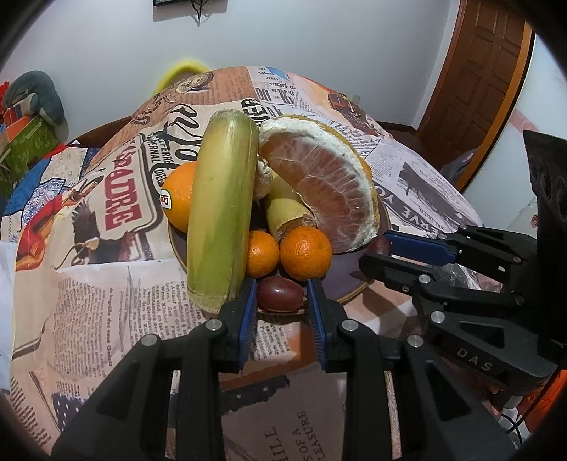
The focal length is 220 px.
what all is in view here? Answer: A dark plate of fruit including orange round ones, a long green-yellow piece and a big pale wedge, plus a black gripper, a newsprint-style tablecloth and a brown door.
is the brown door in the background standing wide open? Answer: No, the brown door looks shut.
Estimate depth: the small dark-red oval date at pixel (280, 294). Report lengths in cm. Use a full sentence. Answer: Looking through the camera, the small dark-red oval date at pixel (280, 294) is about 11.2 centimeters away.
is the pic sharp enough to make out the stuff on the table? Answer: Yes, the table area is reasonably sharp and evenly lit.
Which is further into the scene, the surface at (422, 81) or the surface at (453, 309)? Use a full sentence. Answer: Of the surface at (422, 81) and the surface at (453, 309), the one sitting further away is the surface at (422, 81).
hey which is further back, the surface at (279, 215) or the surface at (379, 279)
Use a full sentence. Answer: Of the surface at (279, 215) and the surface at (379, 279), the one farther from the camera is the surface at (279, 215).
